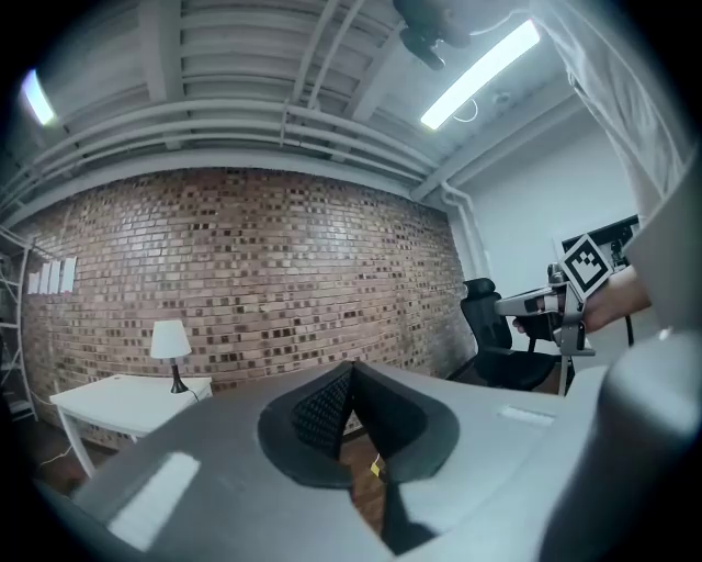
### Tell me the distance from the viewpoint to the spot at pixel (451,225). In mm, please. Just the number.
2354

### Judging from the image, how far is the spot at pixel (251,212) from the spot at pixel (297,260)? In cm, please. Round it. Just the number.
53

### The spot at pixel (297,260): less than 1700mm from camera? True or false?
true

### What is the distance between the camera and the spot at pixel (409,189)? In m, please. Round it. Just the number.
2.08

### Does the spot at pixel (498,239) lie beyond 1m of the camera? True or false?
true

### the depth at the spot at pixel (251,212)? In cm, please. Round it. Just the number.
111

